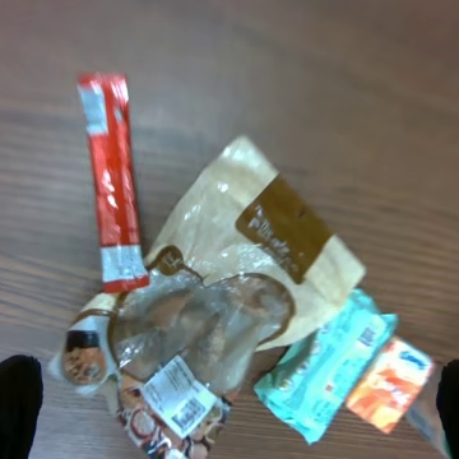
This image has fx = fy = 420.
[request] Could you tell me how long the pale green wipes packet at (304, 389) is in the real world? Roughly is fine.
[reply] Measured along its longest side, the pale green wipes packet at (304, 389) is about 13 centimetres.
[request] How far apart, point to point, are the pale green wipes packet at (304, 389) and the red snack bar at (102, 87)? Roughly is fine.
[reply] A straight line from the pale green wipes packet at (304, 389) to the red snack bar at (102, 87) would be 28 centimetres long.
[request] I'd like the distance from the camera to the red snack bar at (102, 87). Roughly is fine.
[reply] The red snack bar at (102, 87) appears at a camera distance of 30 centimetres.
